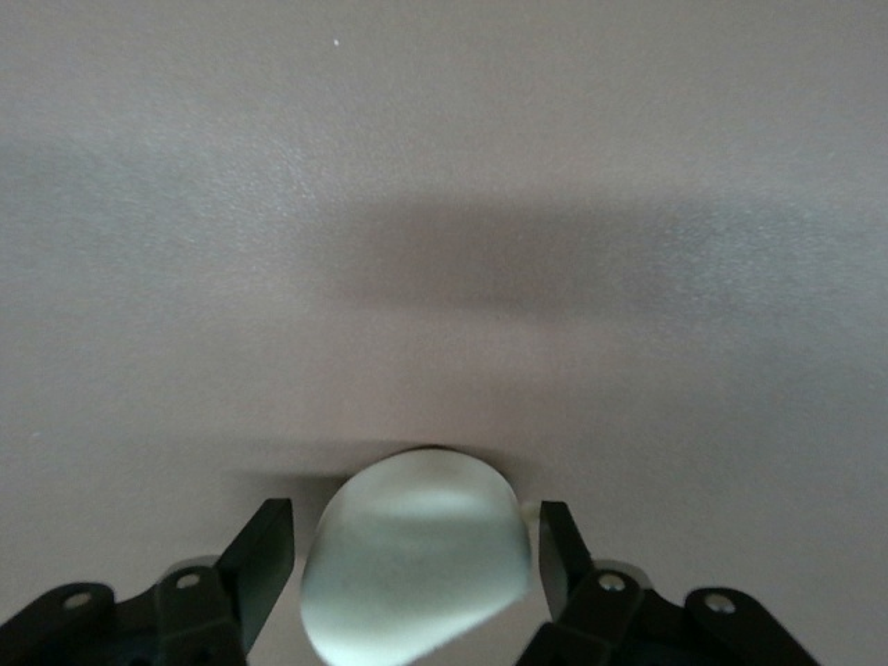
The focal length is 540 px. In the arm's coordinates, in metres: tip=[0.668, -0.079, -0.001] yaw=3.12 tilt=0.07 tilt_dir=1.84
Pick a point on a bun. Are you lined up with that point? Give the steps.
Bun: at (418, 559)
Going straight down, the gripper lands at: (414, 542)
Error right in the picture ≈ 0.003 m
Error up in the picture ≈ 0.013 m (as if seen from straight overhead; perspective puts the point's pixel below the landing spot)
Picture right, in the arm's axes = (cos(yaw), sin(yaw)) = (cos(3.12), sin(3.12)) = (-1.000, 0.022)
Picture up, in the arm's axes = (-sin(yaw), cos(yaw)) = (-0.022, -1.000)
Move = error right · picture right + error up · picture up = 0.003 · (-1.000, 0.022) + 0.013 · (-0.022, -1.000) = (-0.003, -0.013) m
New position = tip + move = (0.668, -0.079) + (-0.003, -0.013) = (0.665, -0.092) m
Distance to move = √((-0.003)² + (-0.013)²) = 0.013 m
Lined up (within 0.02 m)? 0.013 < 0.02, so yes
